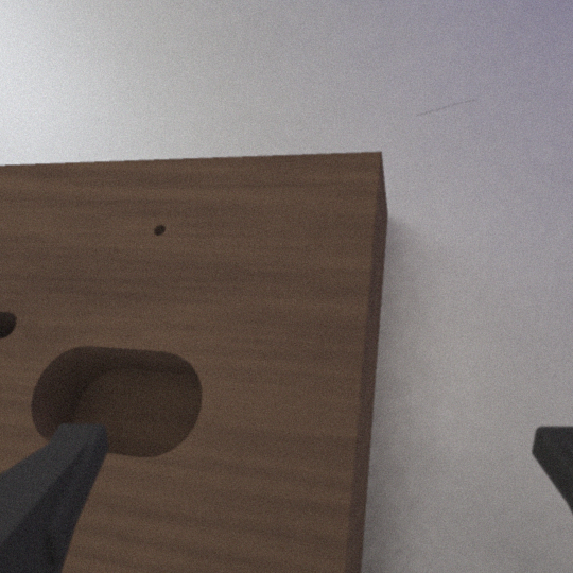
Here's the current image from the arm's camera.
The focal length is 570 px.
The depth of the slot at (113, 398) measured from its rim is 29 millimeters.
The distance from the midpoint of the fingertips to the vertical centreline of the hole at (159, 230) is 114 millimeters.
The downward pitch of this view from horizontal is 62 deg.
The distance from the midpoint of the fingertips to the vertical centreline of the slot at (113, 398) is 83 millimeters.
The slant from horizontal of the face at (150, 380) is 0 deg.
